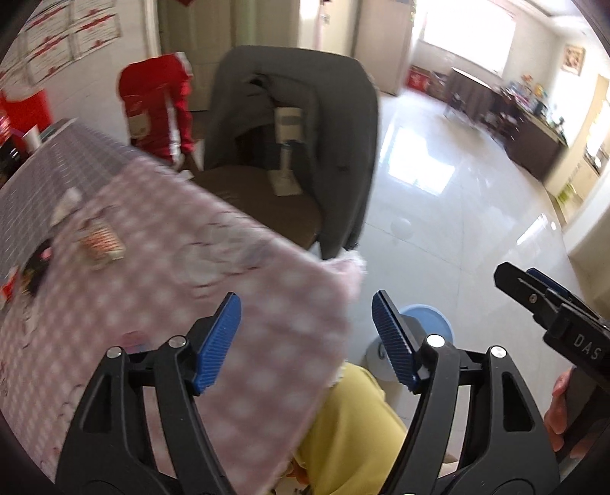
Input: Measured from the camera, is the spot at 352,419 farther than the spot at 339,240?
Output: No.
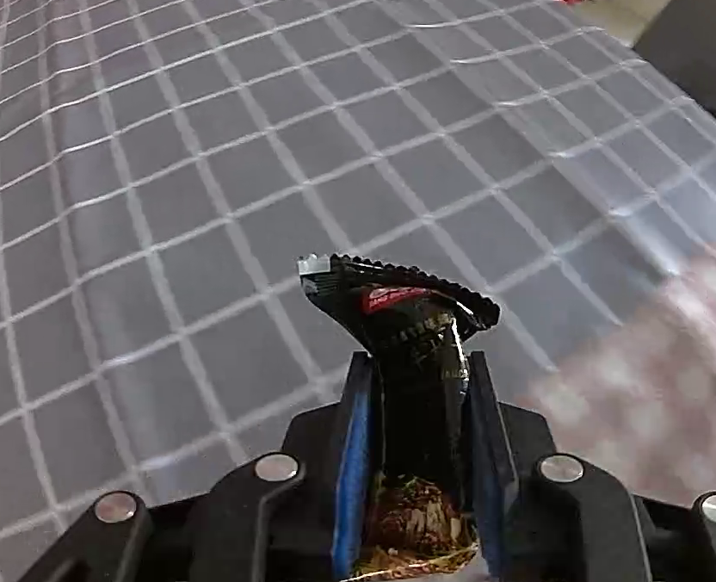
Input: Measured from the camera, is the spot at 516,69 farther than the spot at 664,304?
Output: Yes.
